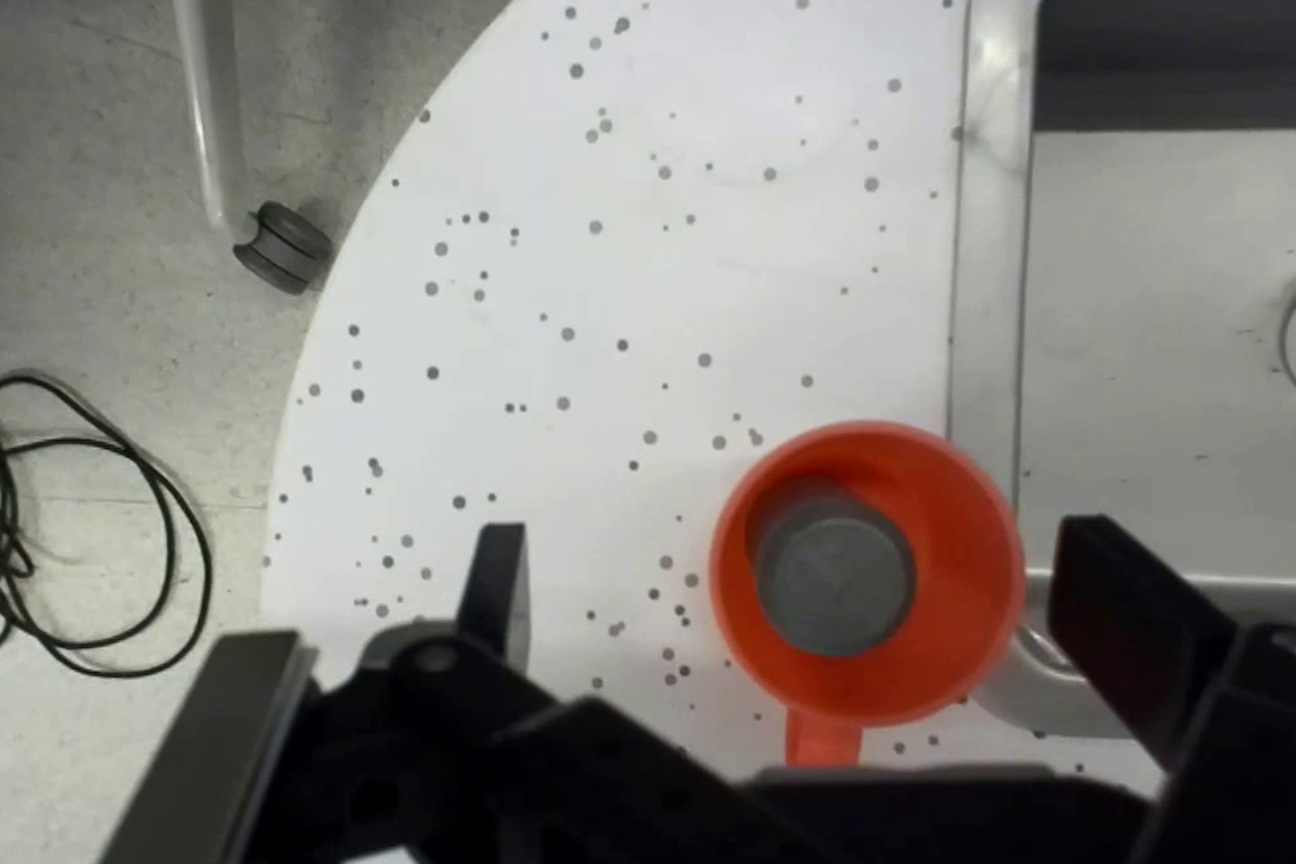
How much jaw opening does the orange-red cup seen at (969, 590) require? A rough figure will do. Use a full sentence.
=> To grasp the orange-red cup seen at (969, 590), the gripper must open about 0.06 m.
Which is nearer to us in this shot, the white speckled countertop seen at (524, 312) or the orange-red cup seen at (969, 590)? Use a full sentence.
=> Measured from the camera, the closer of the white speckled countertop seen at (524, 312) and the orange-red cup seen at (969, 590) is the orange-red cup.
